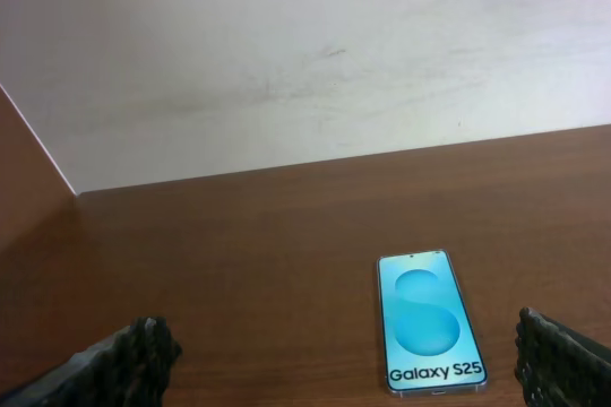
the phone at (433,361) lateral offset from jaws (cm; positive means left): -6.4
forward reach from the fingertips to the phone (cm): 12.1
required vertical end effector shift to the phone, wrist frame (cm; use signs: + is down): 15.1
